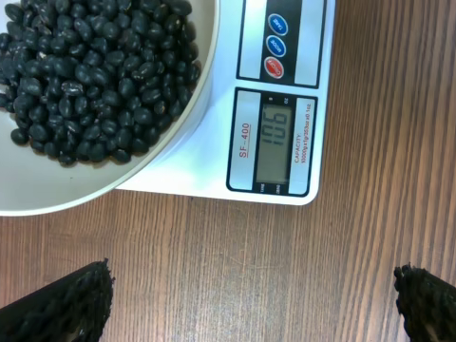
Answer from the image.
> Does the display at (273, 160) come in wider than 4.4 centimetres? Write 1 for yes and 0 for no.
0
> which direction does the display at (273, 160) need to be dragged to reach the bowl at (15, 183), right or left?
left
> In comparison with the scale at (247, 158), is the bowl at (15, 183) positioned left or right in the photo?
left
